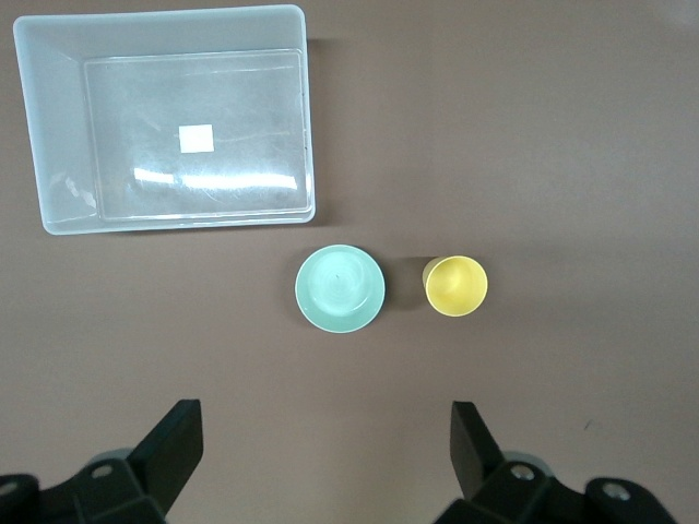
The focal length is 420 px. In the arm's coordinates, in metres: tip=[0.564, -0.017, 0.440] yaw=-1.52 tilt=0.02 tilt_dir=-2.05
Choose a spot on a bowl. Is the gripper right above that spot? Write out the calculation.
Bowl: at (340, 288)
Going straight down, the gripper lands at: (341, 280)
Offset right in the image ≈ -0.003 m
Offset up in the image ≈ -0.012 m
Image right, in the arm's axes = (cos(yaw), sin(yaw)) = (cos(-1.52), sin(-1.52)) = (0.051, -0.999)
Image up, in the arm's axes = (-sin(yaw), cos(yaw)) = (0.999, 0.051)
Move = offset right × image right + offset up × image up = -0.003 × (0.051, -0.999) + (-0.012) × (0.999, 0.051) = (-0.012, 0.002) m
Goal = tip + move = (0.564, -0.017) + (-0.012, 0.002) = (0.552, -0.015) m
Distance to move = √((-0.012)² + 0.002²) = 0.012 m
Lined up (within 0.02 m)? 0.012 < 0.02, so yes
